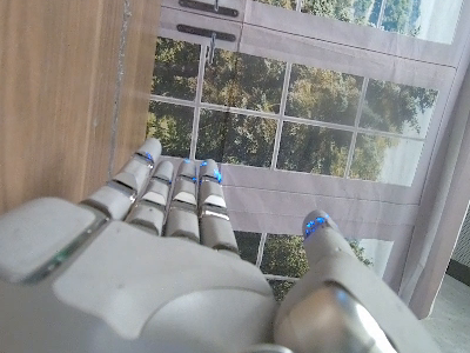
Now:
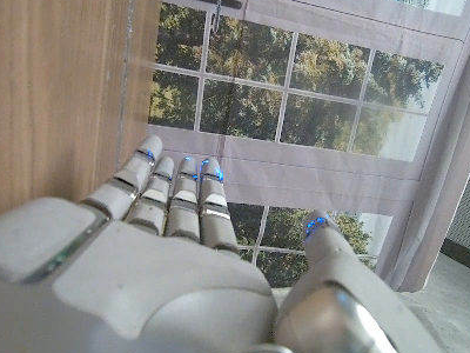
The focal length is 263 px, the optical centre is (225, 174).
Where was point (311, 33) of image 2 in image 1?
[305, 63]
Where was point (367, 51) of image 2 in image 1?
[360, 79]
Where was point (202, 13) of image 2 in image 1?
[197, 46]
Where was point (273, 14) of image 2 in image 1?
[266, 46]
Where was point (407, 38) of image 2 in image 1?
[399, 66]
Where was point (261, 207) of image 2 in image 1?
[258, 234]
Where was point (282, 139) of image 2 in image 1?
[278, 166]
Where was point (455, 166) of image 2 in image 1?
[454, 190]
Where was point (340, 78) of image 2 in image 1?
[334, 105]
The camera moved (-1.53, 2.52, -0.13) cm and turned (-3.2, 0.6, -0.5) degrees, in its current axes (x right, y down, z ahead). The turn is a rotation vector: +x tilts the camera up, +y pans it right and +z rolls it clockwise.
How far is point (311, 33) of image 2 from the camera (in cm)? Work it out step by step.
Same point in image 1: (305, 63)
Lens distortion: small, but non-square pixels can throw off triangulation
Estimated depth ≈ 59.4 cm
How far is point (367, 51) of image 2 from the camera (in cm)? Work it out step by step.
Same point in image 1: (360, 79)
Lens distortion: small, but non-square pixels can throw off triangulation
Estimated depth ≈ 62.2 cm
